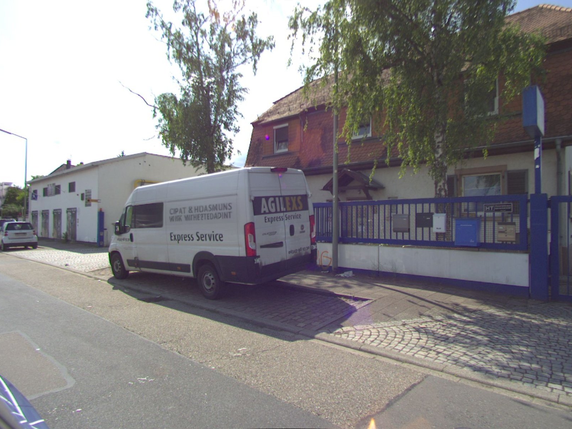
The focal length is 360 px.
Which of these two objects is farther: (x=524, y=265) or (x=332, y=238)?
(x=332, y=238)

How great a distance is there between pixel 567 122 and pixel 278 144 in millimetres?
11489

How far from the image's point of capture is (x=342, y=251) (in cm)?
938

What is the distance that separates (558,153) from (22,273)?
16.0m

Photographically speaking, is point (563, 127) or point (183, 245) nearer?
point (183, 245)

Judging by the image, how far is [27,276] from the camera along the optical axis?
1064 centimetres

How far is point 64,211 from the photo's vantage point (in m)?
24.5

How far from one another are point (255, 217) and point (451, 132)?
5.06 metres

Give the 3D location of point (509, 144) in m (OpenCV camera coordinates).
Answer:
(6.46, -1.95, 10.22)

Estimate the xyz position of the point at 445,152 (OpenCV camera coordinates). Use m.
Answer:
(3.82, -1.44, 8.46)

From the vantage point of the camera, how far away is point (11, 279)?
9.93 meters

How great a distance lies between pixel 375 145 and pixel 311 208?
23.2ft

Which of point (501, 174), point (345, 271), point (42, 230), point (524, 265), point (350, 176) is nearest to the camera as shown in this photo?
point (524, 265)

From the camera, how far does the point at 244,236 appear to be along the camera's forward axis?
6.39 meters

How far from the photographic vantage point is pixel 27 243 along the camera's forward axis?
2009cm

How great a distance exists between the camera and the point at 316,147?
15.7 m

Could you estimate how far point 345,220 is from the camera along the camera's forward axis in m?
9.61

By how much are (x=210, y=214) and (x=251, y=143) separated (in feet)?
41.0

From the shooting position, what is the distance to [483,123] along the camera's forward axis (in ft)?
26.1

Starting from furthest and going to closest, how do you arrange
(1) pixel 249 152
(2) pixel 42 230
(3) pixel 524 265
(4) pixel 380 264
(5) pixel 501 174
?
(2) pixel 42 230 > (1) pixel 249 152 > (5) pixel 501 174 > (4) pixel 380 264 > (3) pixel 524 265

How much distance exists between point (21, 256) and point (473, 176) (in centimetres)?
1974

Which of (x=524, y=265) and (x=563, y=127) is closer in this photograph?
(x=524, y=265)

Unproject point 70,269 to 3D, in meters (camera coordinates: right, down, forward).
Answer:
(-7.34, 1.83, 12.27)
